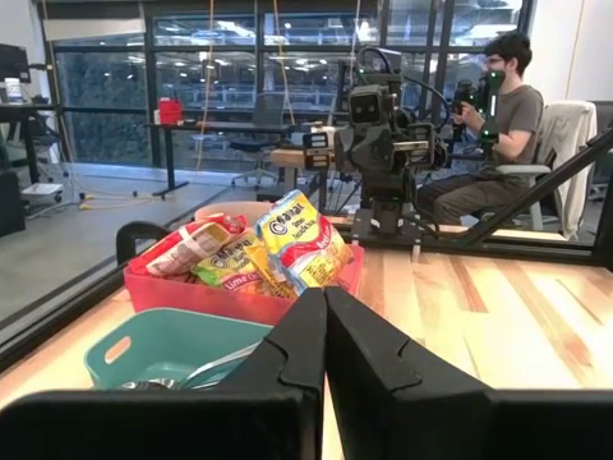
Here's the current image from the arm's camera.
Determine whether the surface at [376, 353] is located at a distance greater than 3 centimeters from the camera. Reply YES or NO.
YES
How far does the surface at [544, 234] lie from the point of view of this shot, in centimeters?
Looks like 84.7 centimeters.
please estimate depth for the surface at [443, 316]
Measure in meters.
I'd say 0.521 meters.
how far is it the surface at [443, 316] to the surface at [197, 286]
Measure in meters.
Just about 0.305 meters.
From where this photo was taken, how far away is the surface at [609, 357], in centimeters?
44.8 centimeters.
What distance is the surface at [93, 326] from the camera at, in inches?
Estimated at 18.2 inches.
